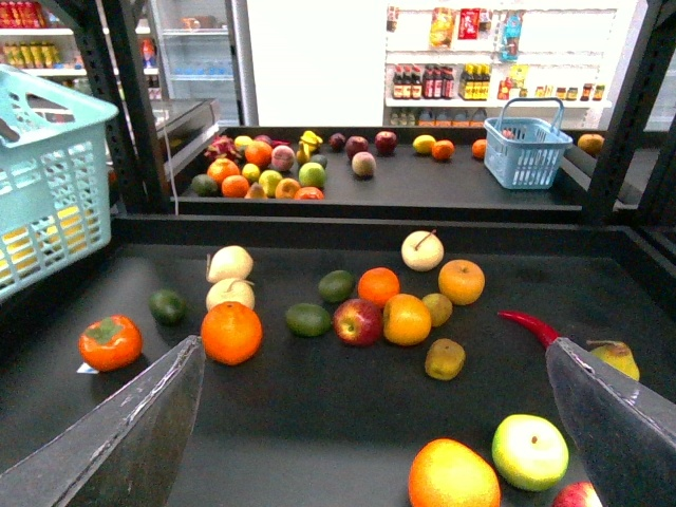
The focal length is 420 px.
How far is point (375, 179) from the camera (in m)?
1.445
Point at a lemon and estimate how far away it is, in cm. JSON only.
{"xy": [444, 358], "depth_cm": 63.5}
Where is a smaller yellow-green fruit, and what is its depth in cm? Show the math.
Position in the image: (435, 307)
Opposite edges: (433, 293), (445, 322)
Size in the image = √((445 - 433)² + (322 - 293)²) = 31 px
Actual size ≈ 5.6 cm
Distance from the camera = focal length · actual size / size in the image = 420 · 5.6 / 31 = 75.9 cm
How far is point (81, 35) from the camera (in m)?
0.787
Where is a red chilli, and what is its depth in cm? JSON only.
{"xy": [523, 323], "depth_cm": 75.0}
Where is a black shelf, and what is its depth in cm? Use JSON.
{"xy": [317, 455], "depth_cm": 54.4}
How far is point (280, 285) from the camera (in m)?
0.867
